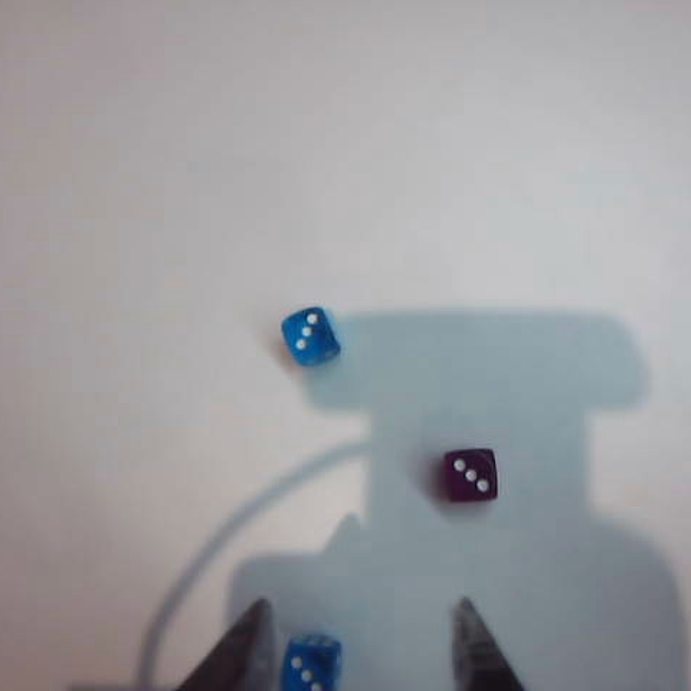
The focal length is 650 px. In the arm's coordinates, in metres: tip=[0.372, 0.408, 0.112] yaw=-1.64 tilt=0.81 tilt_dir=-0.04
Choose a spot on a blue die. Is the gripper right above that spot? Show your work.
Blue die: pixel (310, 664)
Where the gripper would land: (399, 566)
Gap right in the image ≈ -0.018 m
Gap up in the image ≈ -0.020 m
Image right, in the arm's axes = (cos(yaw), sin(yaw)) = (cos(-1.64), sin(-1.64)) = (-0.069, -0.998)
Image up, in the arm's axes = (-sin(yaw), cos(yaw)) = (0.998, -0.069)
Move = gap right × image right + gap up × image up = -0.018 × (-0.069, -0.998) + (-0.020) × (0.998, -0.069) = (-0.019, 0.019) m
Target = tip + move = (0.372, 0.408) + (-0.019, 0.019) = (0.353, 0.427) m
Distance to move = √((-0.019)² + 0.019²) = 0.027 m
Lined up (within 0.02 m)? 0.027 ≥ 0.02, so no
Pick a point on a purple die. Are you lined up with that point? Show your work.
Purple die: pixel (471, 477)
Where the gripper would land: (399, 566)
Gap right in the image ≈ 0.018 m
Gap up in the image ≈ 0.020 m
Image right, in the arm's axes = (cos(yaw), sin(yaw)) = (cos(-1.64), sin(-1.64)) = (-0.069, -0.998)
Image up, in the arm's axes = (-sin(yaw), cos(yaw)) = (0.998, -0.069)
Move = gap right × image right + gap up × image up = 0.018 × (-0.069, -0.998) + 0.020 × (0.998, -0.069) = (0.019, -0.019) m
Target = tip + move = (0.372, 0.408) + (0.019, -0.019) = (0.391, 0.389) m
Distance to move = √(0.019² + (-0.019)²) = 0.027 m
Lined up (within 0.02 m)? 0.027 ≥ 0.02, so no
